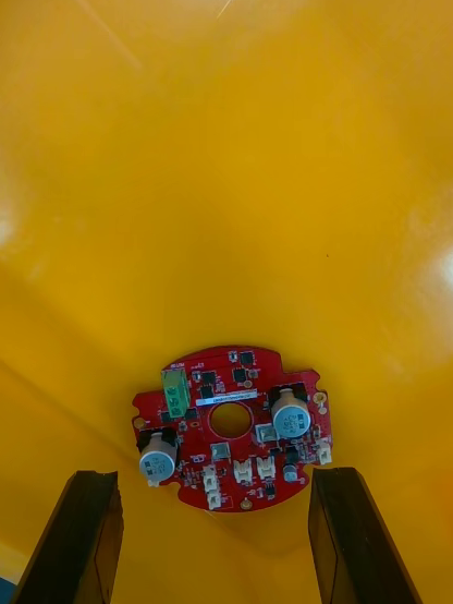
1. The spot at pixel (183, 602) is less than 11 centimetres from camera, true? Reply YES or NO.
NO.
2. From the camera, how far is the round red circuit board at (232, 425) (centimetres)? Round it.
21 centimetres.
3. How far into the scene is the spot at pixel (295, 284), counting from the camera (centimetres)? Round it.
18 centimetres.
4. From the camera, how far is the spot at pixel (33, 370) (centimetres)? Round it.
19 centimetres.
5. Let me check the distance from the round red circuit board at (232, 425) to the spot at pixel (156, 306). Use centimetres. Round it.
7 centimetres.
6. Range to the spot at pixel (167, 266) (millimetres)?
171 millimetres.
